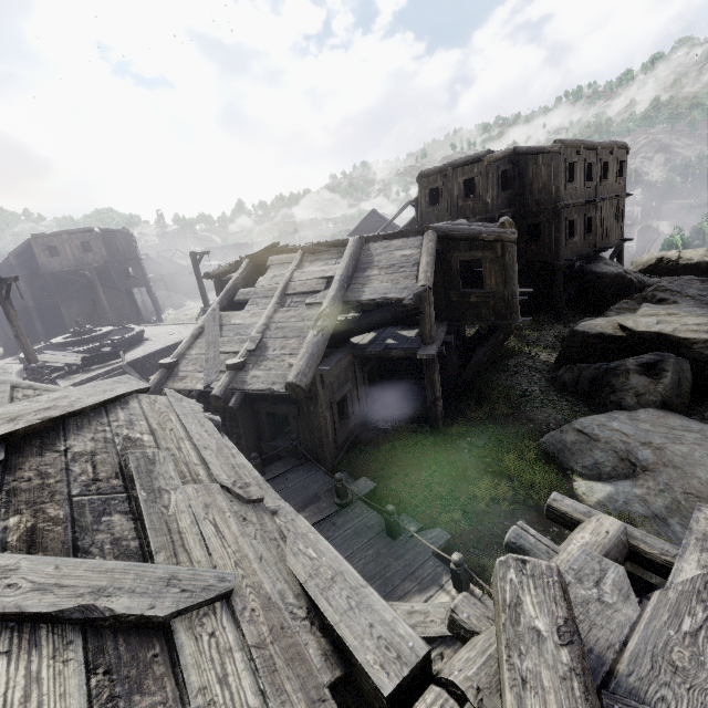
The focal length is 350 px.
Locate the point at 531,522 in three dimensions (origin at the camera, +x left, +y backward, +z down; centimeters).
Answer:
(-359, -715, 341)

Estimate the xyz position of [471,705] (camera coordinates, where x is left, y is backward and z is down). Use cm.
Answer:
(-63, -190, 189)

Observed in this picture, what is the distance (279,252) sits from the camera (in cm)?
1304

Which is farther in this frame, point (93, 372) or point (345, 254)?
point (93, 372)

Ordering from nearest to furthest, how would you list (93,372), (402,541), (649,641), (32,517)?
(649,641), (32,517), (402,541), (93,372)

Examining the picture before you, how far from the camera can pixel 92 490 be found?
2.88 meters

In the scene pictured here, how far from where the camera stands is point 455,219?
64.2 feet

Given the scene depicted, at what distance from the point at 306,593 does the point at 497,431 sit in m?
8.69

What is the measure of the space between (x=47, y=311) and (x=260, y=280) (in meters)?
39.1

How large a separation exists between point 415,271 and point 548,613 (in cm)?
884

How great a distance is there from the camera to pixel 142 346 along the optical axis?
810 inches

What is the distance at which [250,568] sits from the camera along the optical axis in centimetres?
278

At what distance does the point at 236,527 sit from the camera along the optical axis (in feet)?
10.2

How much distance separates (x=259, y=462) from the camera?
8.96 meters

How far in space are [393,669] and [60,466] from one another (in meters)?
3.00

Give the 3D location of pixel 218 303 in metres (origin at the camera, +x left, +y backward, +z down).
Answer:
(4.62, -12.06, -1.72)

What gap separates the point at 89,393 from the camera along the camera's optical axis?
13.3 feet

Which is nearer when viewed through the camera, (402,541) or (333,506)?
(402,541)

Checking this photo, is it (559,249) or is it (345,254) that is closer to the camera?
(345,254)

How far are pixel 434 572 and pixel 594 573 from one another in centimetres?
393

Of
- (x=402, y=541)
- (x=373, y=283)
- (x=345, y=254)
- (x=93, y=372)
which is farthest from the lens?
(x=93, y=372)

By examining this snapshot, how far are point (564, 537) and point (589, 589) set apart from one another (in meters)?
5.07

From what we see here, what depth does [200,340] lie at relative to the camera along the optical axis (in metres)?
10.9
